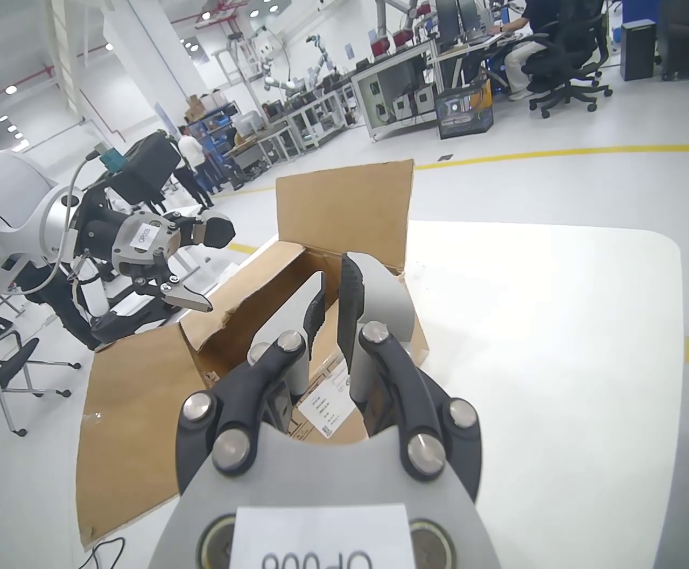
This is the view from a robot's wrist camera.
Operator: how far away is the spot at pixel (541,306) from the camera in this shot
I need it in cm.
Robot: 35.4 cm
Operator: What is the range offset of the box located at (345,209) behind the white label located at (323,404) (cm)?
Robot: 7.7 cm
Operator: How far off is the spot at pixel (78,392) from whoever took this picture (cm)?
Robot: 198.6 cm
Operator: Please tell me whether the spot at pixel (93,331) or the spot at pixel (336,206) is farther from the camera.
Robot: the spot at pixel (93,331)
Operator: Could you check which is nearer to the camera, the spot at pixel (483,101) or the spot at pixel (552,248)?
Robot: the spot at pixel (552,248)
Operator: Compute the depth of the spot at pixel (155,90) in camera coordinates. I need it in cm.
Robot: 444.1 cm
